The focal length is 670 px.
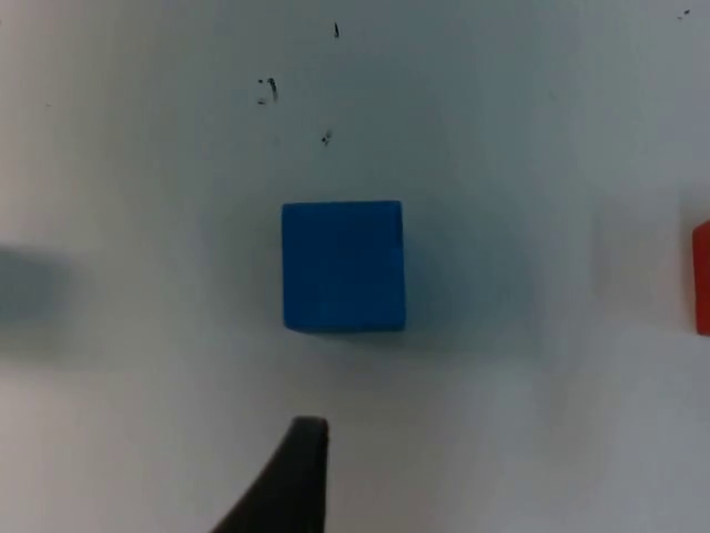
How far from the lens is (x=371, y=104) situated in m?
0.330

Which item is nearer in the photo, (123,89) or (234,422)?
(234,422)

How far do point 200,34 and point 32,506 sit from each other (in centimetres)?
24.1

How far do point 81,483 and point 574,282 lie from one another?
0.801 feet

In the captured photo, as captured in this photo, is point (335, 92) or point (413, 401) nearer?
point (413, 401)

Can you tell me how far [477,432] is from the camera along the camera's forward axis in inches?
11.91

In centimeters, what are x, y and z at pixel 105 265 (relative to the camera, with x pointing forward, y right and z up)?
(33.0, -12.0, 1.0)

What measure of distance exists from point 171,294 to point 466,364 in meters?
0.143

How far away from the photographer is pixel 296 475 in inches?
3.69

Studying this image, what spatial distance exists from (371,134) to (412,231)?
0.052m

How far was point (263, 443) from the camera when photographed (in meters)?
0.310

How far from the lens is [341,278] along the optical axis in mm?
266

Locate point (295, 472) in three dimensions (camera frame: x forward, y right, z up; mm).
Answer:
(95, -8, -26)

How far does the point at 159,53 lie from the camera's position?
1.129ft

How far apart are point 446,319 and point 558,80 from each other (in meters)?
0.126

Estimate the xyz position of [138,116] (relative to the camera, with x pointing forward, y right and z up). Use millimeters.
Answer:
(340, -108, 85)

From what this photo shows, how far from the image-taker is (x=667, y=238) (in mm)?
308

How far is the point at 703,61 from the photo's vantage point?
318 mm

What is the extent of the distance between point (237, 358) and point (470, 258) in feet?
0.389

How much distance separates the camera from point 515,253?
0.313 meters

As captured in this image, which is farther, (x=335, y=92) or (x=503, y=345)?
(x=335, y=92)
